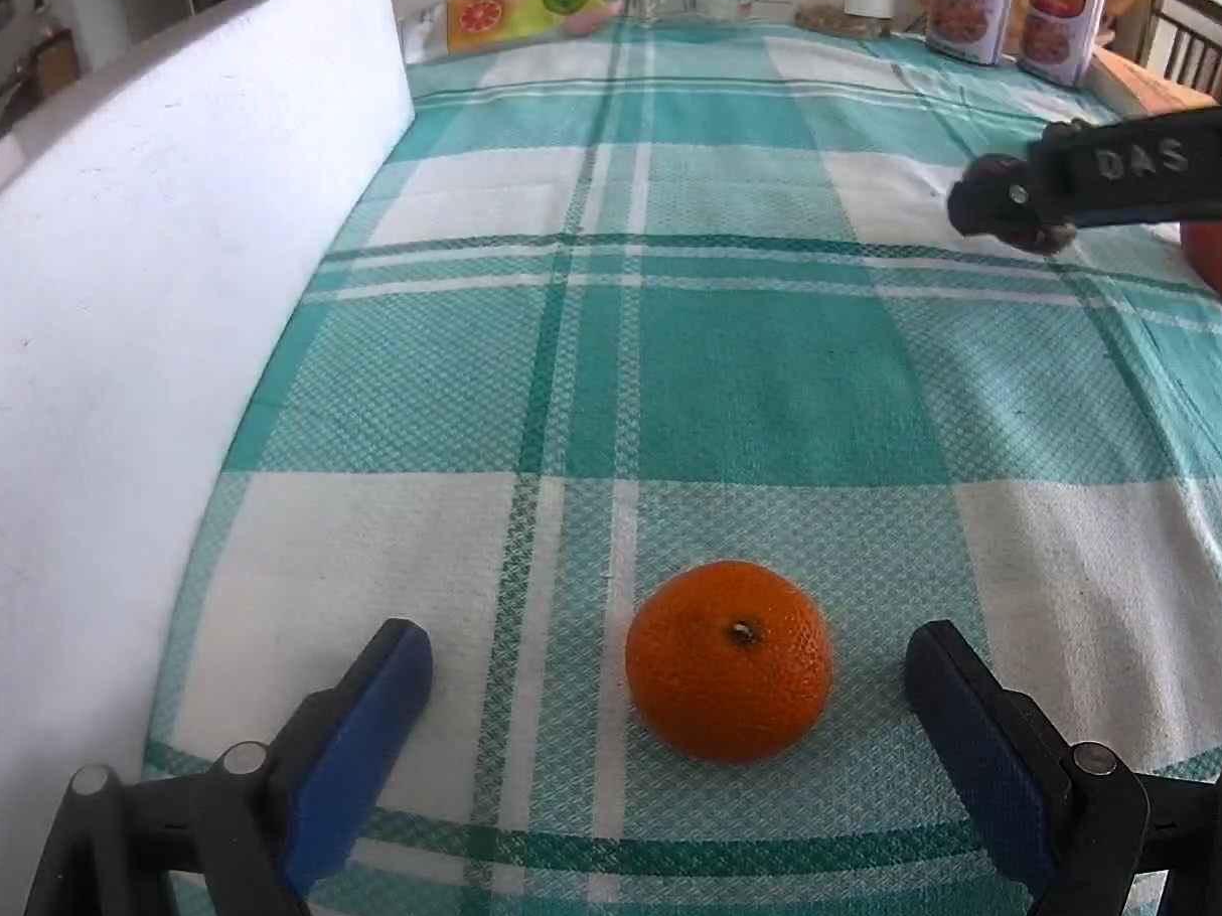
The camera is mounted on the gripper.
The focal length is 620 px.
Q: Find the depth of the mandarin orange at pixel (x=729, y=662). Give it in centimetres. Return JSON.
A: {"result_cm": 8.9}
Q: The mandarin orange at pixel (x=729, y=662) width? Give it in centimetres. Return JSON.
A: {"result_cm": 3.3}
